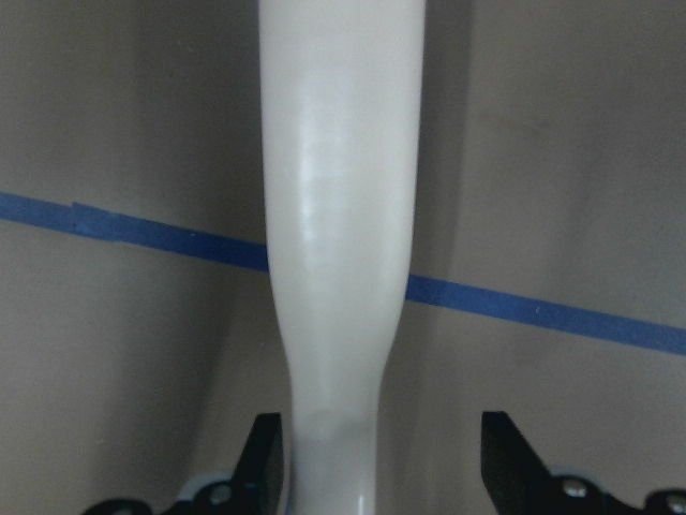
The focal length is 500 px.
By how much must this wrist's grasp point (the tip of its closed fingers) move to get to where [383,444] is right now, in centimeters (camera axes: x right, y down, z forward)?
(0.2, 1.5, 3.5)

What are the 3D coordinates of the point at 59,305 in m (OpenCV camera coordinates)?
(-0.110, 0.019, 0.187)

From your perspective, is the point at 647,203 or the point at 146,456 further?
the point at 146,456

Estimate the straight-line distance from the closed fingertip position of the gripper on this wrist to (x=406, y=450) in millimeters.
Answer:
41

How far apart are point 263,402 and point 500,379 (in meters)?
0.09

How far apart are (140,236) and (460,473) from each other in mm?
153

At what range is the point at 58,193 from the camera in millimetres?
178

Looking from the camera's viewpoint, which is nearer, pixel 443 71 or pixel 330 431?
pixel 330 431

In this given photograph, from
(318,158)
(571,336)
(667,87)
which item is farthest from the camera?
(571,336)

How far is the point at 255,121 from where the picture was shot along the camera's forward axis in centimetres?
17.1

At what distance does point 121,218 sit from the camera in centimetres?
17.9

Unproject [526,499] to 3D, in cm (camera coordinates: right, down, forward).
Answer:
(4.3, 5.9, 11.9)

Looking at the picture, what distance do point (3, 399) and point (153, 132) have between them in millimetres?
124

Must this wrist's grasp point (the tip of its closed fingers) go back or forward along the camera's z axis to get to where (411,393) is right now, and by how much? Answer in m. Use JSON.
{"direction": "forward", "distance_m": 0.030}

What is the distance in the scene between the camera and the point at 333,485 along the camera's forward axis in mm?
131

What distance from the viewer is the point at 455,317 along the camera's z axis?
183 millimetres

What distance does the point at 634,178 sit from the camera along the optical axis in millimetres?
170

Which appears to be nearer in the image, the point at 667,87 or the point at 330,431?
the point at 330,431

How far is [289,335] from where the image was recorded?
4.97 inches

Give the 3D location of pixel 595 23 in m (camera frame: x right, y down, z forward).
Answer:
(0.079, -0.075, 0.159)

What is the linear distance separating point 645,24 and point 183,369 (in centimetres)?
20.1

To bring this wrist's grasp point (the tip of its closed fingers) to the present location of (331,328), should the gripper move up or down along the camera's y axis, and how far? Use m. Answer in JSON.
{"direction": "up", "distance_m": 0.042}

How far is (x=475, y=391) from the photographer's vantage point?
0.621 ft

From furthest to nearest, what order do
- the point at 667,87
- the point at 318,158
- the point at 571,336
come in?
the point at 571,336
the point at 667,87
the point at 318,158

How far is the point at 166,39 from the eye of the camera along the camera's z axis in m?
0.17

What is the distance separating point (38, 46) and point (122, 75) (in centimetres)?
3.0

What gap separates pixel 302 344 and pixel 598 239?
4.55 inches
